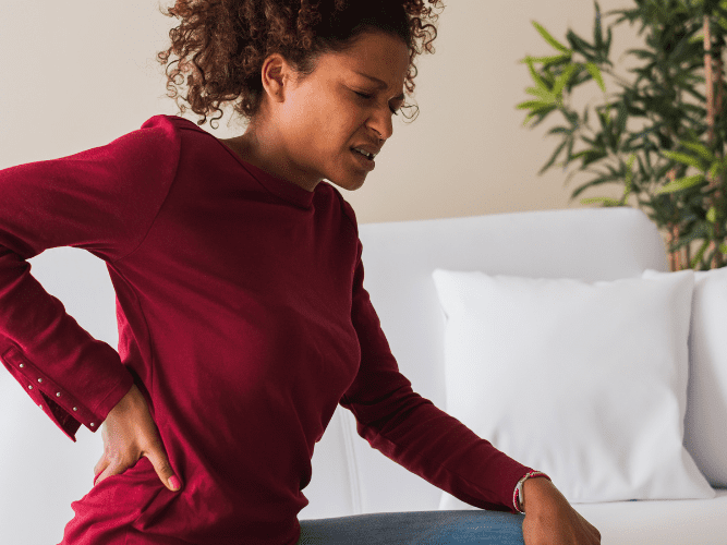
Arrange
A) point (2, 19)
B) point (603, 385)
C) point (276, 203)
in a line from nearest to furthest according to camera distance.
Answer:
point (276, 203), point (603, 385), point (2, 19)

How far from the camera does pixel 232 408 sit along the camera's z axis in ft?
2.72

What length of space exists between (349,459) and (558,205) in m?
1.26

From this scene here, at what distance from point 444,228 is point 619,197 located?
3.51 feet

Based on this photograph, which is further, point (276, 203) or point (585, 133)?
point (585, 133)

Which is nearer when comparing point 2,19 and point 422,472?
point 422,472

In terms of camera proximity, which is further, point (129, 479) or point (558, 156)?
point (558, 156)

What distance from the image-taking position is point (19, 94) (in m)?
1.97

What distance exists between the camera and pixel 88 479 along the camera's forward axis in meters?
1.46

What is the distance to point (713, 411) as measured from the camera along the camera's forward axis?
1.57m

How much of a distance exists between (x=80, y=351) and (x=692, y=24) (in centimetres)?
199

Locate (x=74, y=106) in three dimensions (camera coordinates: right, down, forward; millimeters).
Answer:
(-697, -401, 2018)

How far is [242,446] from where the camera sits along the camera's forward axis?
2.77ft

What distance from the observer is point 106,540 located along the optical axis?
82 centimetres

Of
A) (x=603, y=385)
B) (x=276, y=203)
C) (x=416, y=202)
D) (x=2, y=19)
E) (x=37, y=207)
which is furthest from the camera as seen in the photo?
(x=416, y=202)

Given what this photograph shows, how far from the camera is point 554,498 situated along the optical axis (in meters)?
0.94

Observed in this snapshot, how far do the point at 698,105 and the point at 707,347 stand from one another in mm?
1156

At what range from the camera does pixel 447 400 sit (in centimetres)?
166

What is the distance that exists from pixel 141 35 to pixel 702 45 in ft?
4.88

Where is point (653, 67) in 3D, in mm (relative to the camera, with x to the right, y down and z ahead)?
(785, -557, 2310)

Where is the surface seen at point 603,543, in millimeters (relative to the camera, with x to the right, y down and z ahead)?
(374, 423, 1329)

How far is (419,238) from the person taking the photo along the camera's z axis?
1.75 metres

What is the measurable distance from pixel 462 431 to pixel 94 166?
551 millimetres
